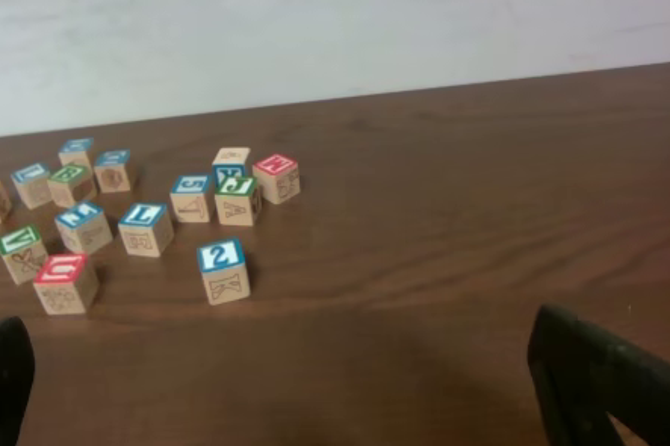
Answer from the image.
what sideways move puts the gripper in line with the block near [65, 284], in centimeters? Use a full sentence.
Measured sideways from the fingers, the position of the block near [65, 284] is 13.9 cm to the left.
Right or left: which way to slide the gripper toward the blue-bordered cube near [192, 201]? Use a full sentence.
In this image, the blue-bordered cube near [192, 201] sits on the gripper's left.
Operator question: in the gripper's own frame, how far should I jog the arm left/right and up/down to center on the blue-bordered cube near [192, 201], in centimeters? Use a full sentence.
The sideways and vertical offset from the gripper's axis to the blue-bordered cube near [192, 201] is 6.6 cm to the left and 11.6 cm down.
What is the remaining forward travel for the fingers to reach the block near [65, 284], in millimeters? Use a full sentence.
Looking down the gripper's axis, the fingertips are behind the block near [65, 284] by 197 mm.
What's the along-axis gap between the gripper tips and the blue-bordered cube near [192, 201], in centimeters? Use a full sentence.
Only counting the approach direction, the blue-bordered cube near [192, 201] is forward of the fingertip plane by 29.2 cm.
